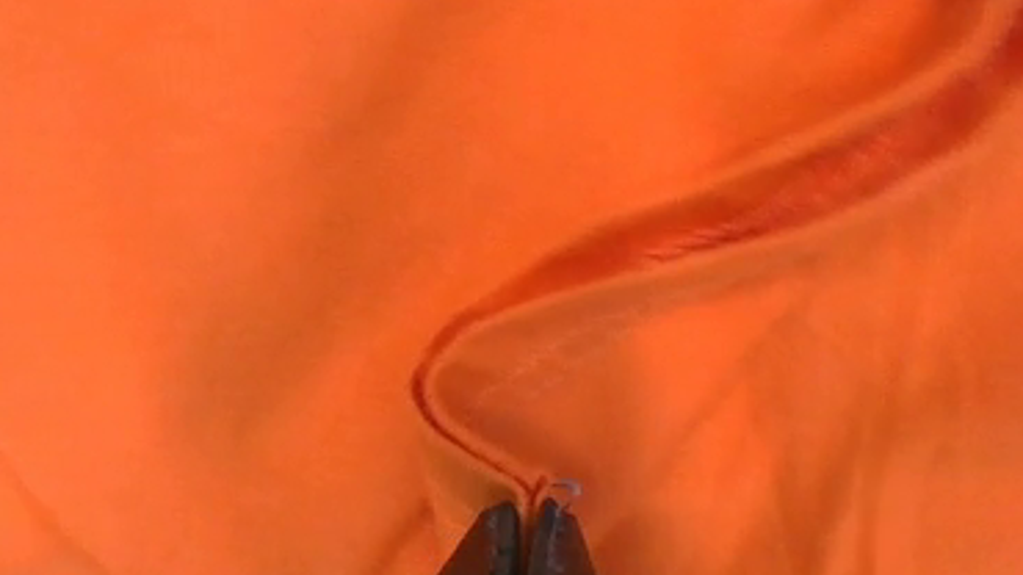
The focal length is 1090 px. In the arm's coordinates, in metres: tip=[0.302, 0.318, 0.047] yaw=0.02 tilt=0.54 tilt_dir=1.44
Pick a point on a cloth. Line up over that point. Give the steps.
Cloth: pixel (222, 164)
Spot straight below the gripper: (523, 491)
Error right in the picture ≈ -0.038 m
Error up in the picture ≈ 0.050 m
Picture right, in the arm's axes = (cos(yaw), sin(yaw)) = (cos(0.02), sin(0.02)) = (1.000, 0.020)
Picture up, in the arm's axes = (-sin(yaw), cos(yaw)) = (-0.020, 1.000)
Move = error right * picture right + error up * picture up = -0.038 * (1.000, 0.020) + 0.050 * (-0.020, 1.000) = (-0.039, 0.049) m
Target = tip + move = (0.302, 0.318) + (-0.039, 0.049) = (0.263, 0.367) m
Length of the move = sqrt((-0.039)^2 + 0.049^2) = 0.063 m
Lined up already (within 0.02 m)? 0.063 >= 0.02, so no
